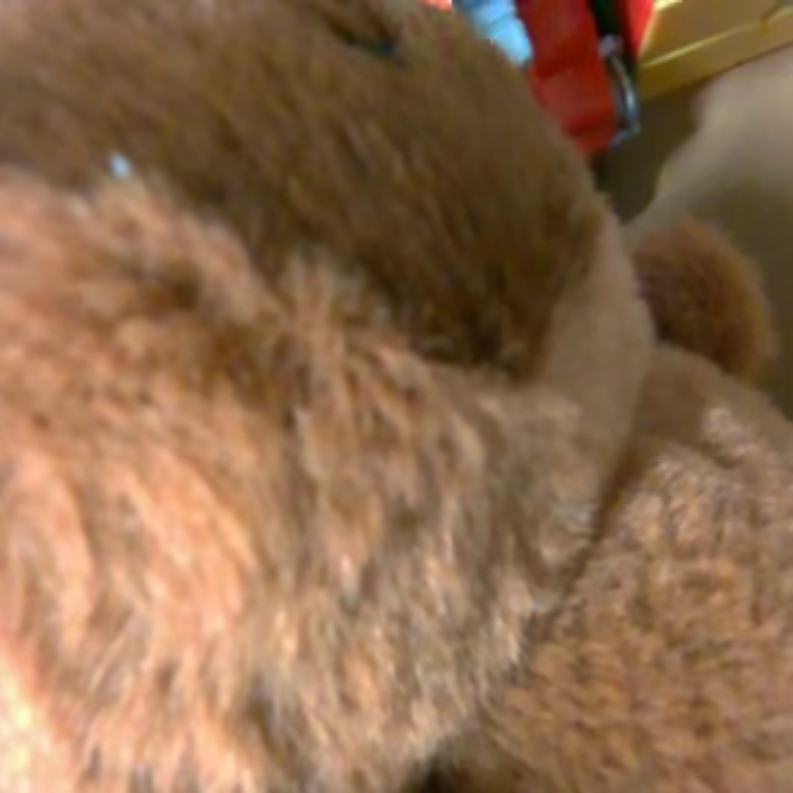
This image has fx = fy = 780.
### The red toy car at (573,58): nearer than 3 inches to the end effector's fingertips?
No.

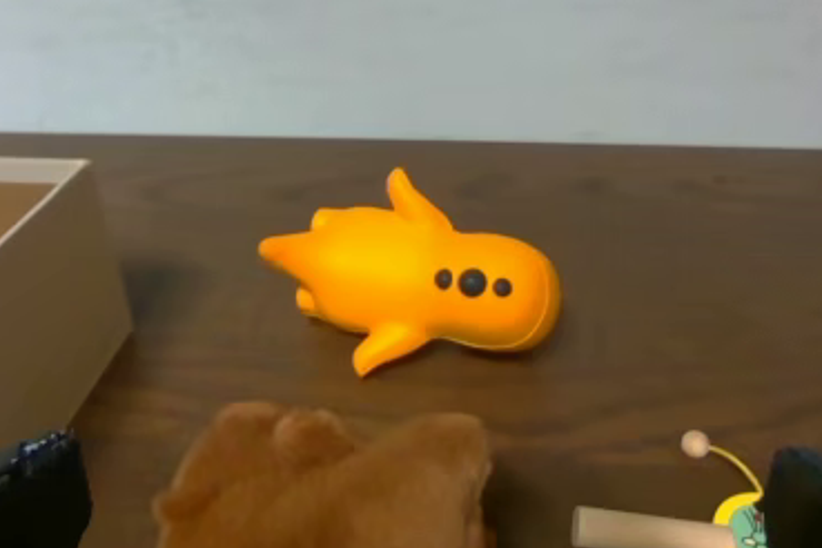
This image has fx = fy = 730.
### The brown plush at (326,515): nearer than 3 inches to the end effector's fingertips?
No.

